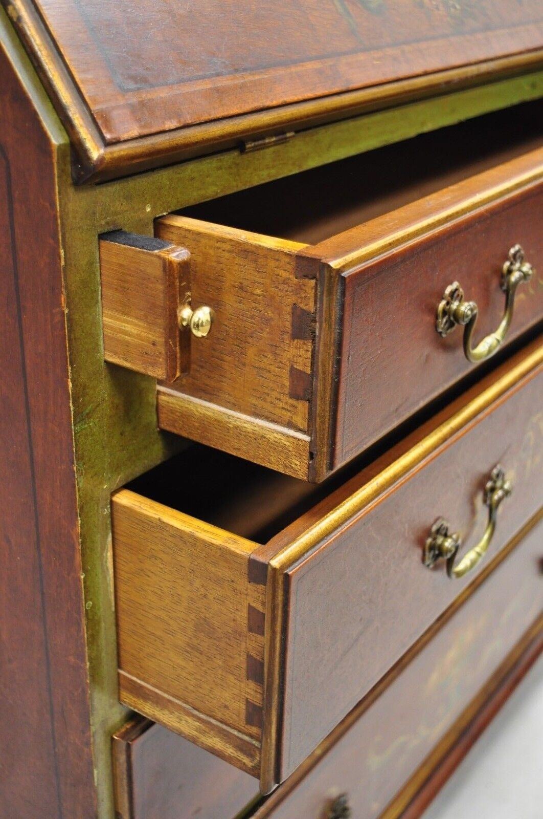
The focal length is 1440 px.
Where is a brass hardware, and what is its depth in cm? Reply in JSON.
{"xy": [469, 309], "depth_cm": 97.8}
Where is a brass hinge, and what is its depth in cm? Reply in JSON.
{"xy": [265, 142], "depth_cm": 93.6}
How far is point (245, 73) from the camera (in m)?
0.906
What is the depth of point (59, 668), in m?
1.002
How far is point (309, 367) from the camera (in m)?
0.872
